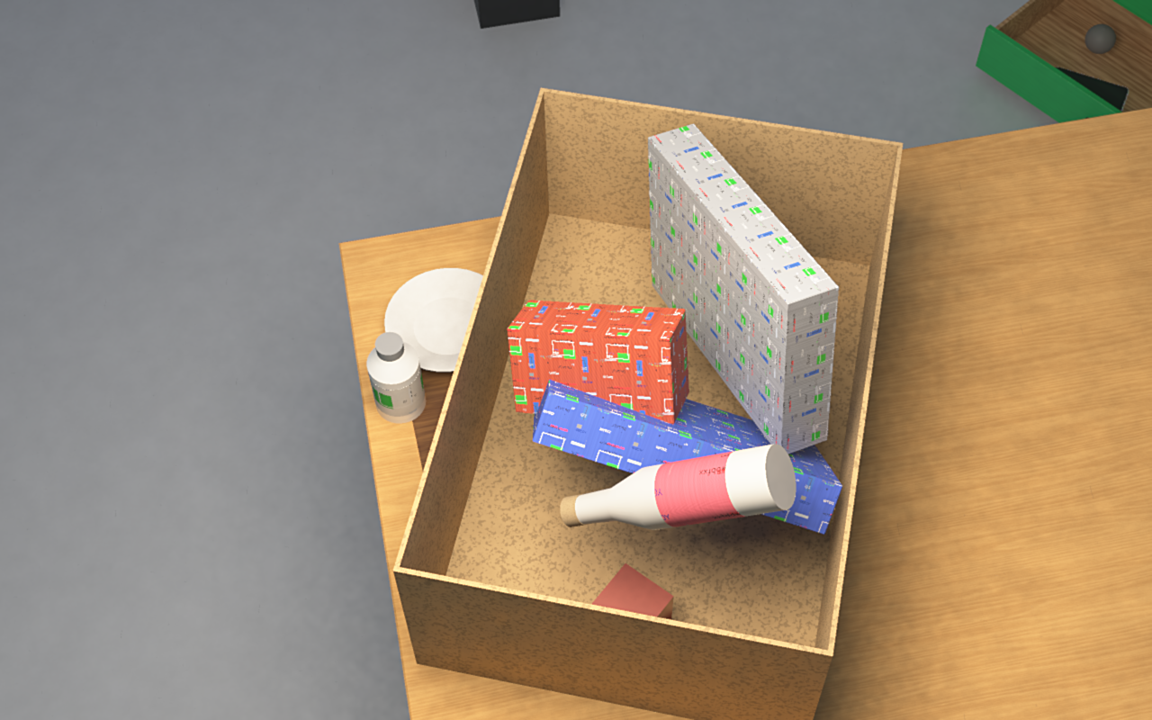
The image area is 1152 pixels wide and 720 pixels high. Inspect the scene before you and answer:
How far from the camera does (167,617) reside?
8.098ft

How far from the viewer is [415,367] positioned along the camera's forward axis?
1721 millimetres

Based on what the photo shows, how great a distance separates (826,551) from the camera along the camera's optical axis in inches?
66.39

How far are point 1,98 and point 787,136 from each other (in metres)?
1.906

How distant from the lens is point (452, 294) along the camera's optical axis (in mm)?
1870

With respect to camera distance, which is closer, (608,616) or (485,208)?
(608,616)

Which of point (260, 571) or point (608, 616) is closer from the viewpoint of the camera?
point (608, 616)

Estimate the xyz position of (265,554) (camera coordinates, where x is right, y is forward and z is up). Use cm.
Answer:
(-49.3, 252.5, -31.0)

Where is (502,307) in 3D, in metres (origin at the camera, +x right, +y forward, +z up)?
(-0.080, 1.735, 0.057)

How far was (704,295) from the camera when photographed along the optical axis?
162.3 centimetres

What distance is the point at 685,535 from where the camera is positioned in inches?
66.86

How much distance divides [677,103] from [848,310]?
1261 mm

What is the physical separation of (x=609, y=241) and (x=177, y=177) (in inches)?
51.62

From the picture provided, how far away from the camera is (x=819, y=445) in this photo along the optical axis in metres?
1.757

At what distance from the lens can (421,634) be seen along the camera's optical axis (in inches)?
61.31

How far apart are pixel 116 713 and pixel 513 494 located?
0.982m

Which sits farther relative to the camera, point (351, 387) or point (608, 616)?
point (351, 387)

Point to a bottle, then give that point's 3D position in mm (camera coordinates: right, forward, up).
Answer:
(396, 379), at (-193, 1711, -21)
